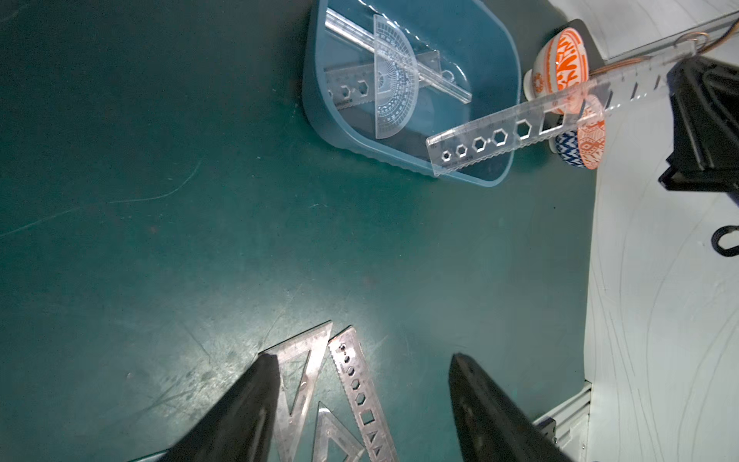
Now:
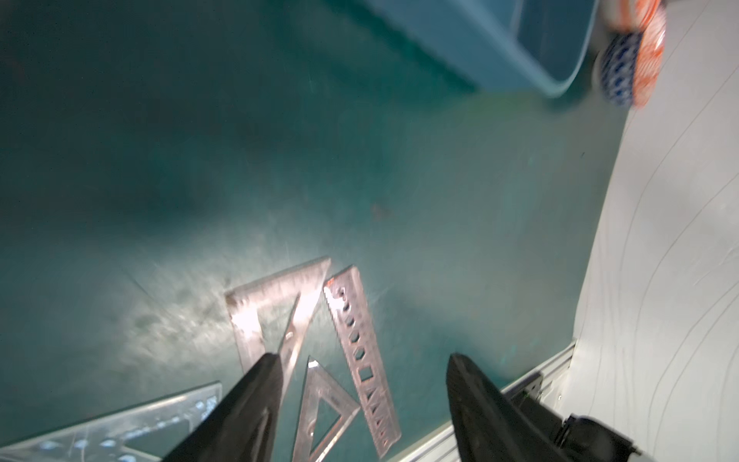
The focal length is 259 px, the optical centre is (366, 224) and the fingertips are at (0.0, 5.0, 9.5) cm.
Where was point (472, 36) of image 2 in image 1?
[418, 167]
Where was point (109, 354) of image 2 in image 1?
[185, 400]
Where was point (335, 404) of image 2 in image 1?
[342, 444]
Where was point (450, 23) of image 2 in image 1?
[401, 162]
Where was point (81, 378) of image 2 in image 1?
[166, 418]
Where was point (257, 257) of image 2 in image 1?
[280, 325]
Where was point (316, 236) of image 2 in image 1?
[321, 306]
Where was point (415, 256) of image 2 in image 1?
[403, 313]
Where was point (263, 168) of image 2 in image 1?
[284, 263]
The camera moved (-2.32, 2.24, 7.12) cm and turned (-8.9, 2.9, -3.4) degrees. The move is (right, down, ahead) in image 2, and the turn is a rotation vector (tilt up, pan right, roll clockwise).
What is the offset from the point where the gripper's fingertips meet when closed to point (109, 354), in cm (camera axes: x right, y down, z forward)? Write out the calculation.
Same point in image 1: (185, 400)
Lens distortion: small
Without the rotation = (185, 400) rotated by (8.9, -2.9, 3.4) degrees = (173, 341)
Parallax in x = 173 − 109 = 64 px
Pixels from centre = 173 − 366 = -193 px
Depth = (focal length × move right − pixels from centre × move ahead) / parallax = (259 × (-2.32) − (-193) × 7.12) / 64 = (-600.88 − (-1374.16)) / 64 = 773.28 / 64 = 12.1 cm
Right of the camera ≈ -12.0 cm
Down from the camera ≈ 5.7 cm
Offset = (right, down, depth) − fingertips = (-12.0, 5.7, 12.1) − (0.0, 5.0, 9.5) = (-12.0, 0.7, 2.6) cm
Is that point where the fingertips would close? no
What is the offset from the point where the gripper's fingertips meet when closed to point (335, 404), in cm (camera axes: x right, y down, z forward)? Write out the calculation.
Same point in image 1: (342, 444)
Lens distortion: small, but non-square pixels can throw off triangulation
Estimated depth ≈ 21.9 cm
Right of the camera ≈ -2.6 cm
Down from the camera ≈ 14.3 cm
Offset = (right, down, depth) − fingertips = (-2.6, 14.3, 21.9) − (0.0, 5.0, 9.5) = (-2.6, 9.3, 12.4) cm
Is that point where the fingertips would close? no
